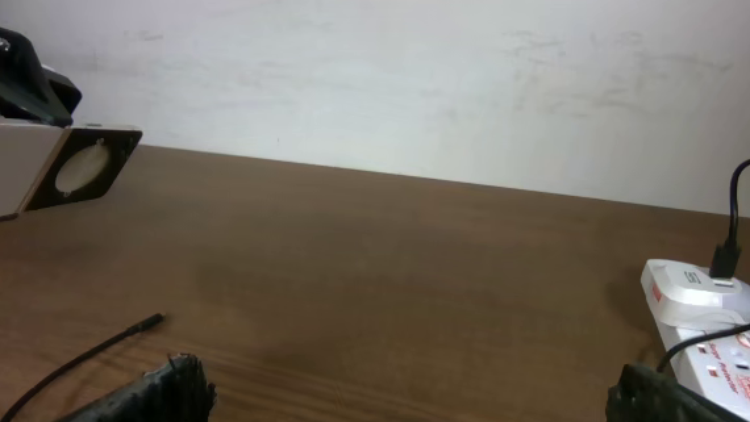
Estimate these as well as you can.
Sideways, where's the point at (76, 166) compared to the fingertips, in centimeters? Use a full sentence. I need to move sideways to line up with the point at (76, 166), and the move is 23.9 centimeters left.
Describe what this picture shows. A brown tabletop against a white wall, with a white power strip and black cables on the right, a black cable end on the left, part of a boxy object with a round opening at the upper left, and two dark gripper fingers at the bottom edge.
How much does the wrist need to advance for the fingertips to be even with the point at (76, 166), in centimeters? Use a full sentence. For the fingertips to be even with the point at (76, 166), the arm must advance 21.4 centimeters.
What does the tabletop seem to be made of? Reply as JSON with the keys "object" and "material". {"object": "tabletop", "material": "wood or wood-look laminate"}
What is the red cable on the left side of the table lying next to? The cable on the left is black, not red, and it lies on the bare brown surface near a dark gripper finger.
